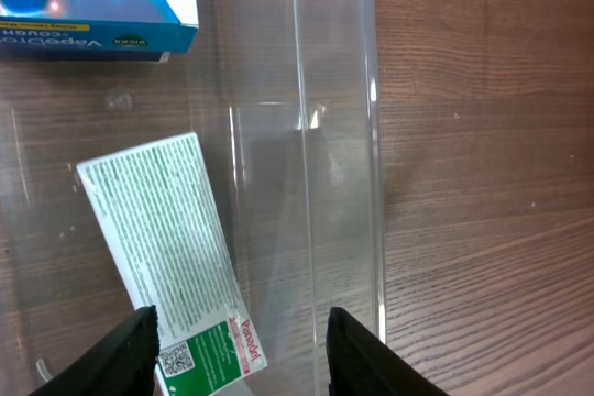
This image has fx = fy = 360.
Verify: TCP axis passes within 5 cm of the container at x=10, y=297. No.
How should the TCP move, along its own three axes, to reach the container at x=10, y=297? Left: 10.5 cm; down: 3.8 cm; forward: 5.3 cm.
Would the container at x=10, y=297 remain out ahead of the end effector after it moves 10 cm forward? No.
